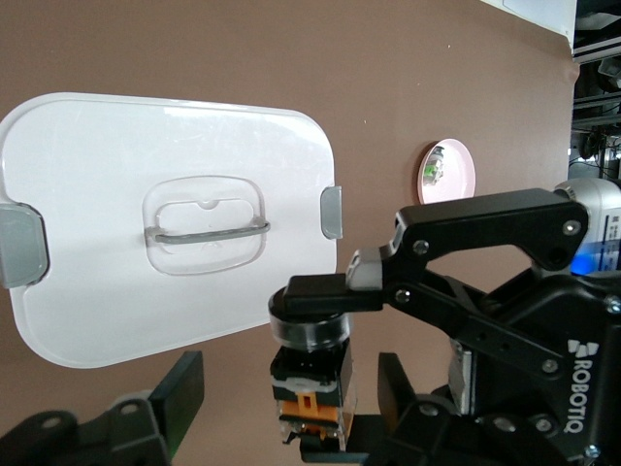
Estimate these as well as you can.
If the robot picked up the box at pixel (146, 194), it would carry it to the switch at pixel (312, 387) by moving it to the right in the frame.
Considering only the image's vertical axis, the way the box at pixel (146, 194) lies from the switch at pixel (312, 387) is up.
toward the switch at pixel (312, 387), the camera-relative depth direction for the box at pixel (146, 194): closer
